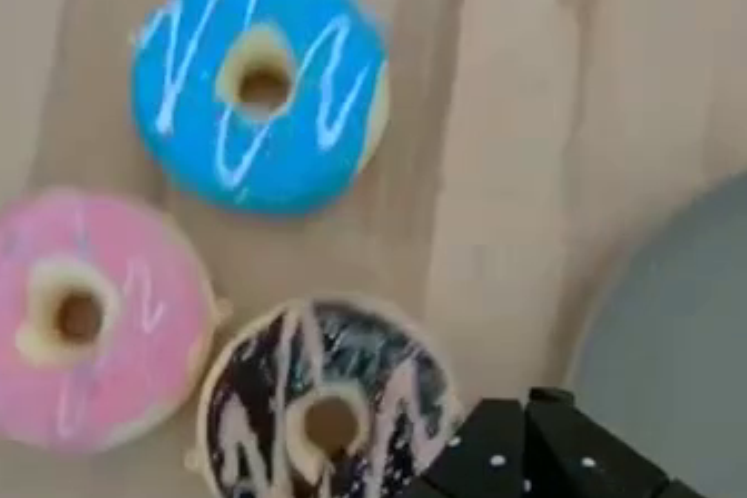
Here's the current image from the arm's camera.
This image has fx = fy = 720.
After a quarter turn to the left, which edge would the pink donut near (78, 312) be closer to, the bottom or top? Bottom.
Which direction, left or right, do you sweep the pink donut near (78, 312) to get it farther from the gripper, as the camera sees it? Left.
Poking the blue donut near (261, 18) so it moves away from the image's vertical centre line: left or right side? Right.
